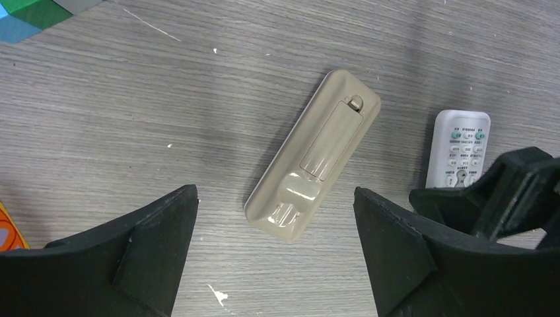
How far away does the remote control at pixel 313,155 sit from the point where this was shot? Roughly 20.4 centimeters
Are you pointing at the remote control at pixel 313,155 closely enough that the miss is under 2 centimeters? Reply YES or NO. NO
